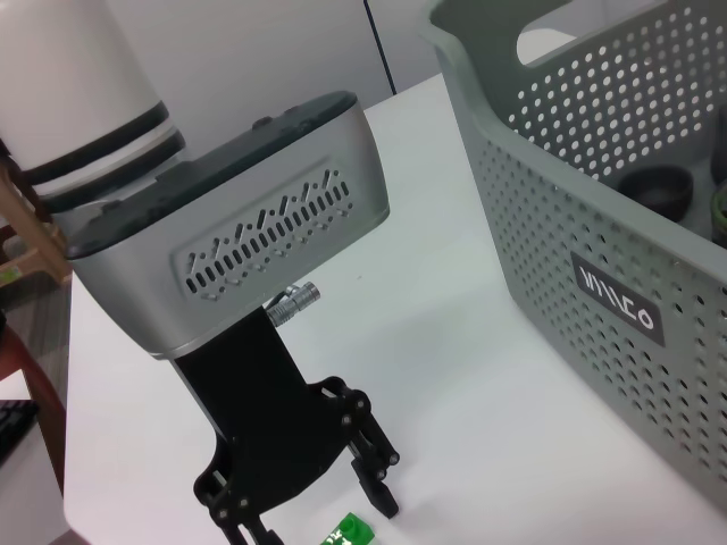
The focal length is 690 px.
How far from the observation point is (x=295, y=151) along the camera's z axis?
0.218 metres

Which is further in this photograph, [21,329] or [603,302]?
[21,329]

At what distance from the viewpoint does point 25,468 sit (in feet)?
2.632

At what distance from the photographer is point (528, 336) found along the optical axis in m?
0.433

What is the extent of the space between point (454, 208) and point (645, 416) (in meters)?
0.280

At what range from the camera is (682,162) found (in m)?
0.487

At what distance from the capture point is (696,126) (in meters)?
0.479

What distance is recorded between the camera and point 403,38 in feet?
2.820

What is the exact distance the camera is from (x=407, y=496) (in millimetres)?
375

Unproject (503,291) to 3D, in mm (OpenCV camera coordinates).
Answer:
(92, 11, 473)

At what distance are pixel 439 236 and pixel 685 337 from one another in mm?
300

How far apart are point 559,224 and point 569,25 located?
1.981 ft

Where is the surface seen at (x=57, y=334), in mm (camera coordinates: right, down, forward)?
(-936, 176, 2077)

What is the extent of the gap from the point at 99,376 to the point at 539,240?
1.244ft

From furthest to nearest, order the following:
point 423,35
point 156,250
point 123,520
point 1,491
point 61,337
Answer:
1. point 61,337
2. point 1,491
3. point 123,520
4. point 423,35
5. point 156,250

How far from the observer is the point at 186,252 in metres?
0.211

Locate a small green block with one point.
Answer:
[347, 530]

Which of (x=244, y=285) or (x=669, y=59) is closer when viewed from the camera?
(x=244, y=285)
